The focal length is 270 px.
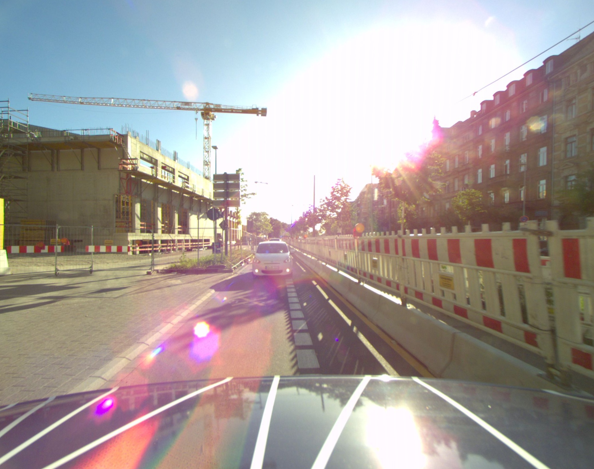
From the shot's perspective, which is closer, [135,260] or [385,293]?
[385,293]

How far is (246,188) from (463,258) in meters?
24.0

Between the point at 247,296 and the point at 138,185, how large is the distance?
918 inches

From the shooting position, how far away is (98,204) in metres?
23.9

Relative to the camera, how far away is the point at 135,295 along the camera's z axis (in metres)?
7.71

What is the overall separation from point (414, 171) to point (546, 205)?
30310mm

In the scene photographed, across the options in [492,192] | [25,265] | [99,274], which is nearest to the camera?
[99,274]

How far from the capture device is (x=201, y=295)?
792 centimetres

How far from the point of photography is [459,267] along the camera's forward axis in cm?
289

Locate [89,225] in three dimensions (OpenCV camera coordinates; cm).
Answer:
(-1968, -87, 2394)

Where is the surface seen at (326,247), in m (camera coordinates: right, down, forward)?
(1.02, 0.49, 9.99)

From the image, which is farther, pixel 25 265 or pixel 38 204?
pixel 38 204

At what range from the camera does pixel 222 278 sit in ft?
35.0

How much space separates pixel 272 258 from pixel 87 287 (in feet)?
21.4

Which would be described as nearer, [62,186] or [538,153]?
[62,186]

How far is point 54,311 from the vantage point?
5.70 meters

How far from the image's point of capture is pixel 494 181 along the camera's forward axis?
37.8m

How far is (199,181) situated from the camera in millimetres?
40377

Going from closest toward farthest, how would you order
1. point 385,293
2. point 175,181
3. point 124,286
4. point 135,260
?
point 385,293, point 124,286, point 135,260, point 175,181

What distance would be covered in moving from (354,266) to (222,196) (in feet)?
42.6

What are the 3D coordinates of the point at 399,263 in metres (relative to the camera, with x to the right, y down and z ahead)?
(1.50, 0.43, 4.10)

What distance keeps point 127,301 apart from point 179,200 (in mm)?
30013

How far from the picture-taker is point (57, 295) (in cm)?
721
